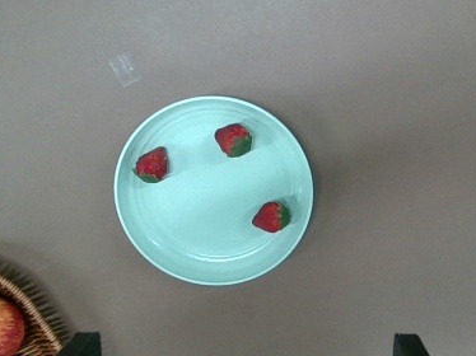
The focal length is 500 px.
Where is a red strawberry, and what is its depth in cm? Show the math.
Position in the image: (234, 139)
Opposite edges: (227, 126), (241, 154)
Size in the image = √((241 - 227)² + (154 - 126)²) = 31 px
Actual size ≈ 3.1 cm
Depth = focal length · actual size / size in the image = 500 · 3.1 / 31 = 50.0 cm
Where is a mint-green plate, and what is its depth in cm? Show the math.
Position in the image: (187, 221)
Opposite edges: (115, 190), (312, 190)
Size in the image = 312 - 115 = 197 px
Actual size ≈ 19.6 cm
Depth = focal length · actual size / size in the image = 500 · 19.6 / 197 = 49.7 cm
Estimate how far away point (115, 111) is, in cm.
49.4
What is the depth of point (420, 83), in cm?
49.4
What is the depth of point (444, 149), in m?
0.510
